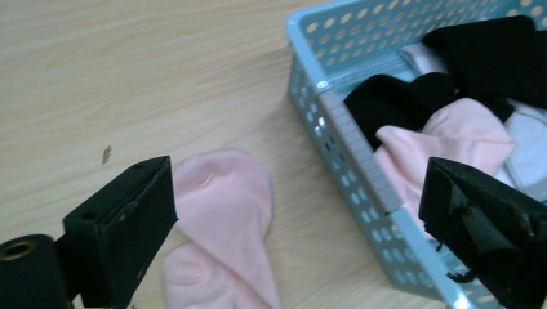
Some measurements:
Euclidean point (243, 112)–point (431, 107) (cm): 16.7
foreground pick, the basket wall @ (348, 155) vs point (361, 28): basket wall @ (348, 155)
deeper of point (192, 256) and point (369, 139): point (369, 139)
the pink socks @ (222, 223)–the basket wall @ (348, 155) distance (cm): 11.4
sensor-to-pink socks @ (222, 223) distance (cm): 21.9
point (361, 28) distance from point (161, 280) (cm): 25.2
lens-to-point (285, 46) distance (cm): 29.0
